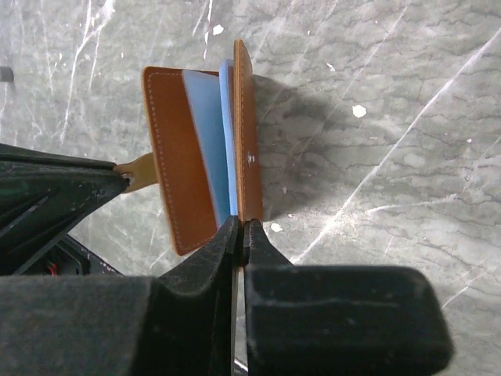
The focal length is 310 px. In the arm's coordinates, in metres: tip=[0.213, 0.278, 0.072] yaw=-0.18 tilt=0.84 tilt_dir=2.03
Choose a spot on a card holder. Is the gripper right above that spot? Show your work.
Card holder: at (202, 162)
Where the gripper would land: (304, 193)
Gap right in the image ≈ -0.046 m
Gap up in the image ≈ 0.022 m
Image right, in the arm's axes = (cos(yaw), sin(yaw)) = (cos(-0.18), sin(-0.18)) = (0.984, -0.179)
Image up, in the arm's axes = (-sin(yaw), cos(yaw)) = (0.179, 0.984)
Move = gap right × image right + gap up × image up = -0.046 × (0.984, -0.179) + 0.022 × (0.179, 0.984) = (-0.041, 0.030) m
Goal = tip + move = (0.213, 0.278) + (-0.041, 0.030) = (0.172, 0.308) m
Length of the move = √((-0.041)² + 0.030²) = 0.051 m
Lined up (within 0.02 m)? 0.051 ≥ 0.02, so no
